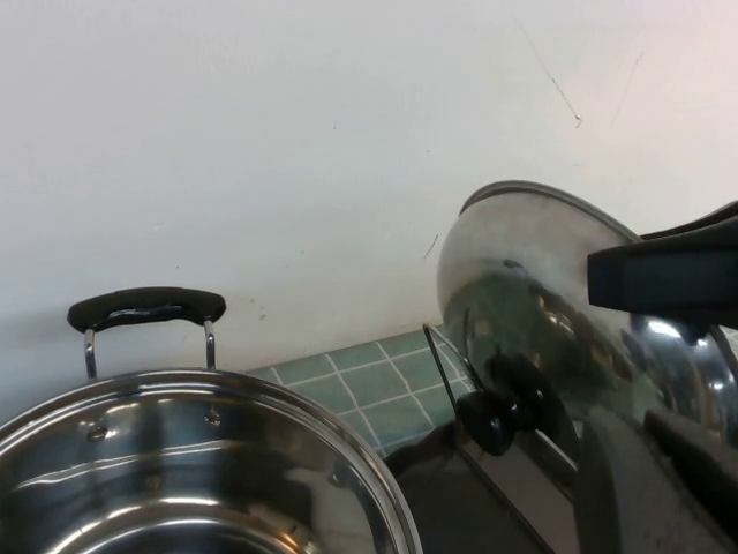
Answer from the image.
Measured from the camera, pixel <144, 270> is 19.0 inches away.
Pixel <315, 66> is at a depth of 16.9 inches.
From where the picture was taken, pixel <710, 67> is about 21.5 inches away.
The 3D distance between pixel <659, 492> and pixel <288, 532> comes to 14.9 inches.
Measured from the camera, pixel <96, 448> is 16.1 inches away.
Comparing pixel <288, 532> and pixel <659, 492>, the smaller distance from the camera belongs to pixel <659, 492>.
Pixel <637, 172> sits 23.2 inches from the camera.
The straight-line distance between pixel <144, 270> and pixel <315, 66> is 7.2 inches.
